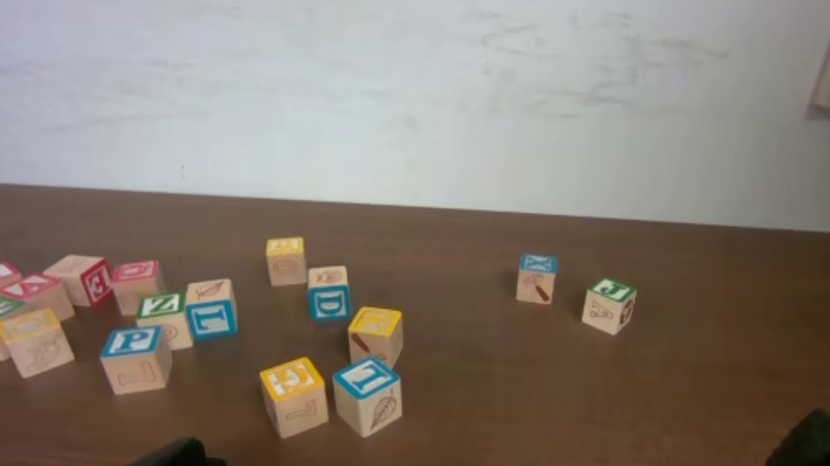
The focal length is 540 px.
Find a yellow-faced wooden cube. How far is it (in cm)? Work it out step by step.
Location: (295, 385)
Edges: (284, 363), (306, 428)
Size in pixels = sqrt((306 - 284)^2 + (428 - 363)^2) = 69 px
True size: about 4.1 cm
Depth = focal length * true size / size in pixels = 540 * 4.1 / 69 = 32.1 cm
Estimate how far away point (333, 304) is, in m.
0.427
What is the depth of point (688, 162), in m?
0.596
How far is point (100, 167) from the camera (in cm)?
63.0
